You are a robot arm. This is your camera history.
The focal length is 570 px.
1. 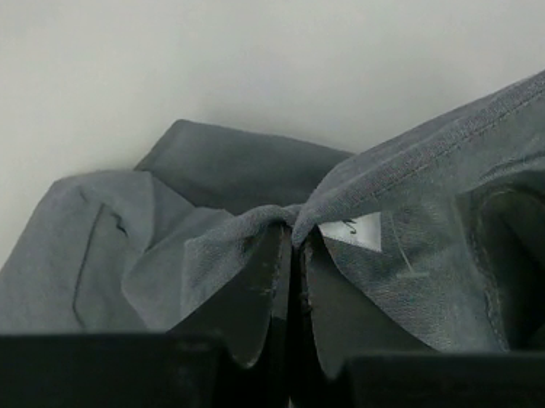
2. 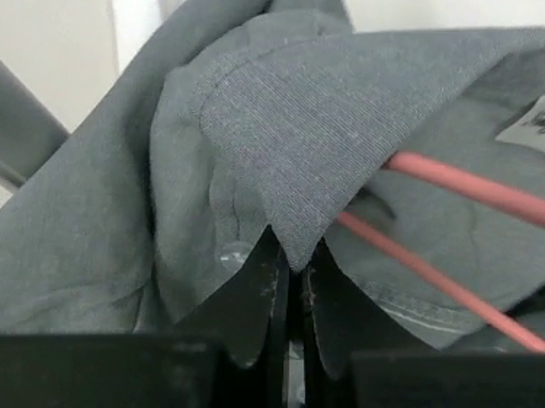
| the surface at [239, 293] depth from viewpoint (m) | 0.10 |
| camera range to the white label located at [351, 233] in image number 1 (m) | 0.15 |
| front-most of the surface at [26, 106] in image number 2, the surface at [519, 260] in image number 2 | surface at [26, 106] in image number 2 |
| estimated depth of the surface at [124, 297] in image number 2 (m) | 0.16 |
